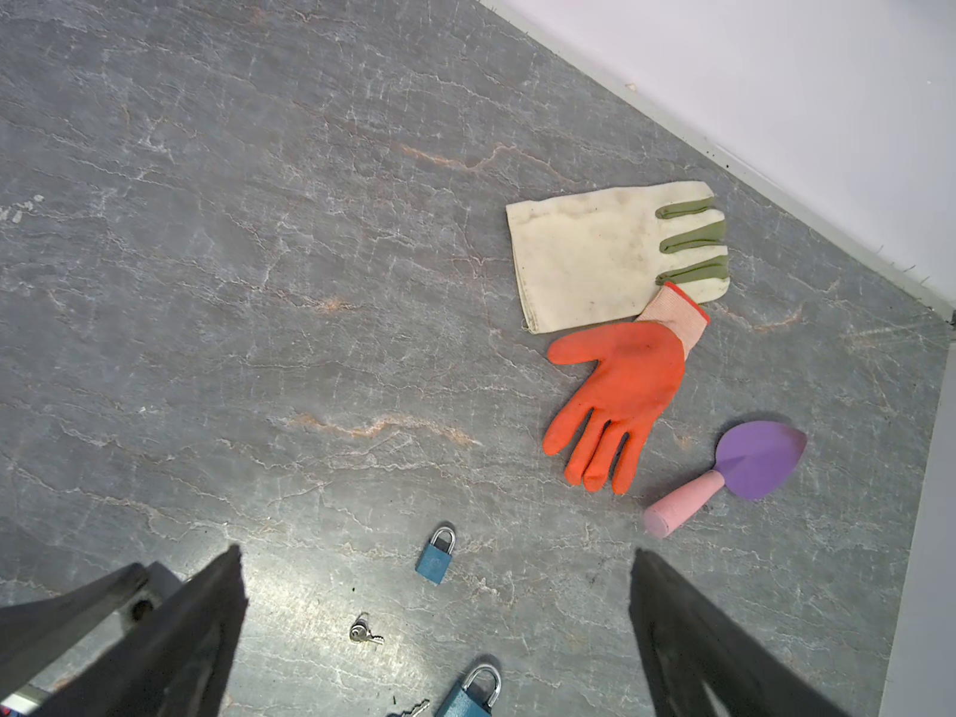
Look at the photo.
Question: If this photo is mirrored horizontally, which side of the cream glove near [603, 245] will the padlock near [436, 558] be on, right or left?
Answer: right

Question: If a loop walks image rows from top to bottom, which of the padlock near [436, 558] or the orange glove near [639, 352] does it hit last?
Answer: the padlock

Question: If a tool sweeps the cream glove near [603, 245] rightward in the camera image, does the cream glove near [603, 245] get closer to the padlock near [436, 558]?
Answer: no

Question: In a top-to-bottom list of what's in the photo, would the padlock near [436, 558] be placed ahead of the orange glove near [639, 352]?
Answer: no

